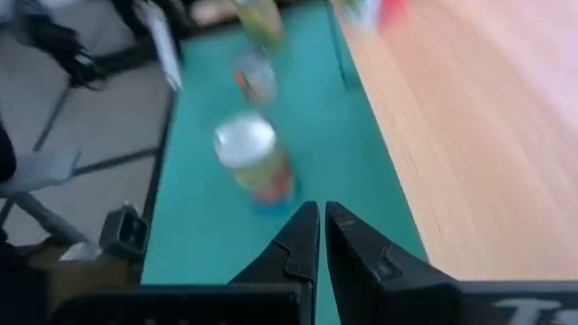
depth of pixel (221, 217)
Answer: 39.6 cm.
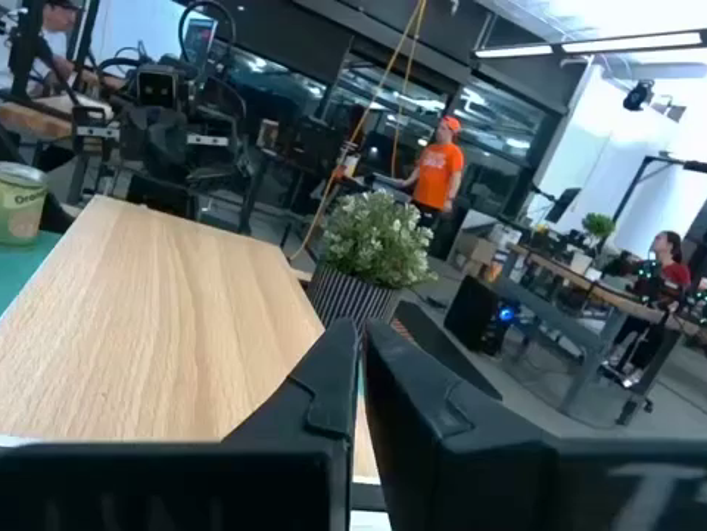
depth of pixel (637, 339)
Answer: 331.6 cm.
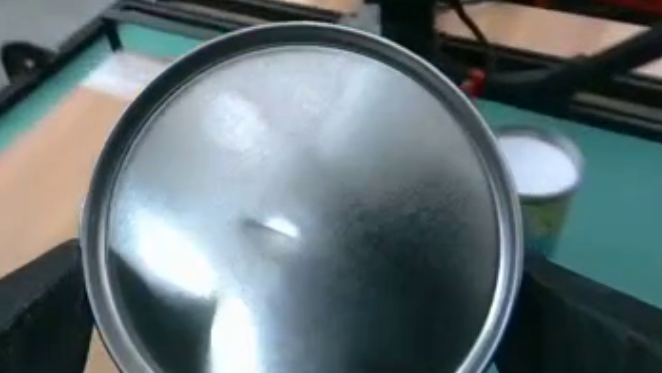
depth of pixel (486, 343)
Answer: 9.3 cm.
